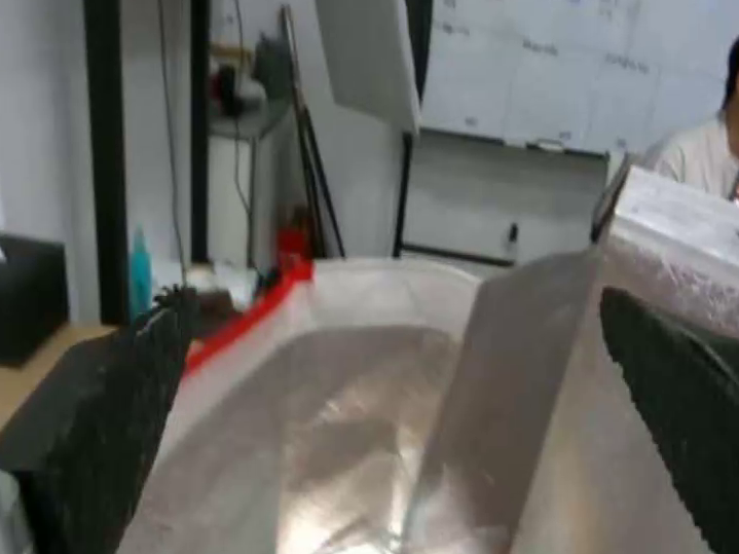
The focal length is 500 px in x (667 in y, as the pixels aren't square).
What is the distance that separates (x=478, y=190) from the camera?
2978 millimetres

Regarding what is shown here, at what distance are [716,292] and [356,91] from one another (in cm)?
168.6

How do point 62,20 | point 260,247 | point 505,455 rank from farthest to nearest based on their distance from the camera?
point 260,247 > point 62,20 > point 505,455

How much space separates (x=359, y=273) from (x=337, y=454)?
95 mm

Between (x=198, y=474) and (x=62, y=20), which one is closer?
(x=198, y=474)

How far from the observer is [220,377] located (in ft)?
0.718

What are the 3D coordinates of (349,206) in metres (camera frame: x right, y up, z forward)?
(-0.118, 0.317, 3.013)

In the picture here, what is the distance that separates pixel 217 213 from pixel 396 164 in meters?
1.341

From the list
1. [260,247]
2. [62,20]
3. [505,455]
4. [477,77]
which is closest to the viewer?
[505,455]

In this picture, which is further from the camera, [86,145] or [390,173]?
[390,173]

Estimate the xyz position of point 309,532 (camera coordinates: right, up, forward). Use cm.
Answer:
(-3.9, -12.5, 31.8)

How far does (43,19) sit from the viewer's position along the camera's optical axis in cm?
77.6

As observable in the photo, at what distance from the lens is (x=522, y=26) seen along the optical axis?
2.559 meters

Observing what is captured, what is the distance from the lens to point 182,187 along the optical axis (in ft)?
4.448

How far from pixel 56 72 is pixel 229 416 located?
31.55 inches

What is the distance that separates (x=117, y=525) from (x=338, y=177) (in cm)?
291.9

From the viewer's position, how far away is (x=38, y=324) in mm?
681

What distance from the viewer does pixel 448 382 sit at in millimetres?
318

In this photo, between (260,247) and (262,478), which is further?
(260,247)

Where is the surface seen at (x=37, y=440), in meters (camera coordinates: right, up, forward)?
(-0.050, -0.019, 0.074)

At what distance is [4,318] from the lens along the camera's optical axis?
2.040 ft

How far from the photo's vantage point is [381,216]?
9.933ft

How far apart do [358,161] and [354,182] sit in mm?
96
